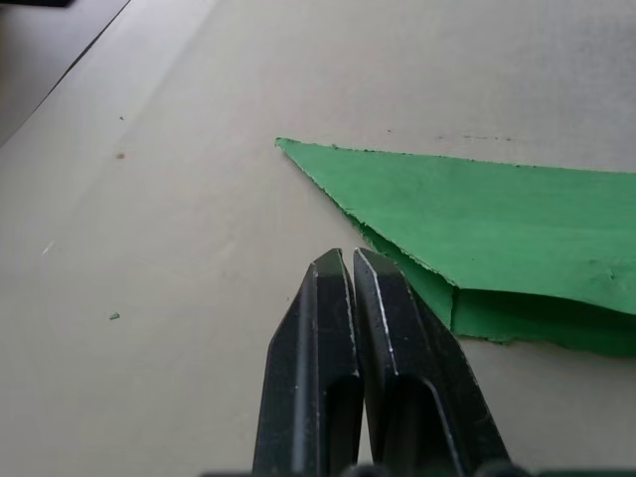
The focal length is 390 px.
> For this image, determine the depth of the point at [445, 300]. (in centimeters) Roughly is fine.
about 12 centimetres
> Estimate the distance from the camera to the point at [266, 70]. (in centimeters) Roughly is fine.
about 21 centimetres
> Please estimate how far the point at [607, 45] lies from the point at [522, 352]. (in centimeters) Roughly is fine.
about 18 centimetres
